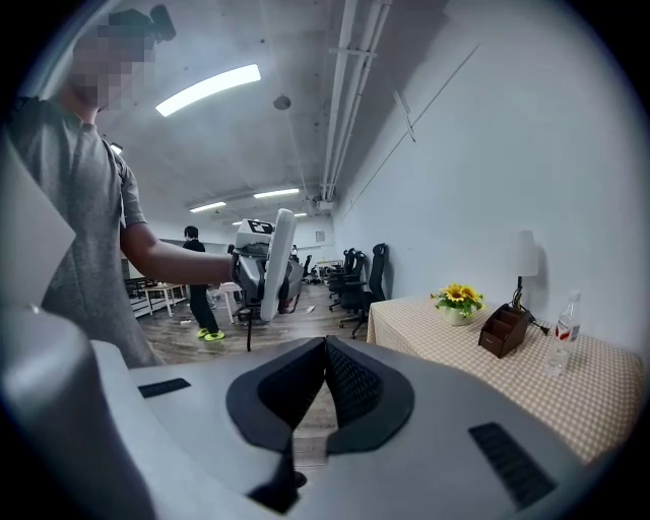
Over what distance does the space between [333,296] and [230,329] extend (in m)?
2.289

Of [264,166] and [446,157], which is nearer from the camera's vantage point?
[446,157]

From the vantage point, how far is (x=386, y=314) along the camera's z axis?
2.467ft

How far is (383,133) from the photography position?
1475 mm

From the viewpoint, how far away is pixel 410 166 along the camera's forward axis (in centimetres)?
117.6

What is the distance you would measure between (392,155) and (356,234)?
6.289 feet

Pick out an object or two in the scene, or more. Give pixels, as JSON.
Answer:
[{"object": "holder", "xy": [506, 330]}]

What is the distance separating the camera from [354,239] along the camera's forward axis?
135.33 inches

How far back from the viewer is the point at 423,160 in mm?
1003

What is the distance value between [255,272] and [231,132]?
3.482 meters

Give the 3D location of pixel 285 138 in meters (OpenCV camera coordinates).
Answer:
(-0.807, -2.453, 2.585)

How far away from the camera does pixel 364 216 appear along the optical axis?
2680 mm

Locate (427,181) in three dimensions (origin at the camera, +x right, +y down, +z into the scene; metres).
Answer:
(0.808, -0.627, 1.019)

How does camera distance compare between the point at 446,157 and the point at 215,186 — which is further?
the point at 215,186

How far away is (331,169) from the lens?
2.809m

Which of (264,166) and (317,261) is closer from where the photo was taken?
(264,166)

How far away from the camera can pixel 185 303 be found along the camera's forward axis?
3249mm

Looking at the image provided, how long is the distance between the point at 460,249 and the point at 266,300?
114.5 cm
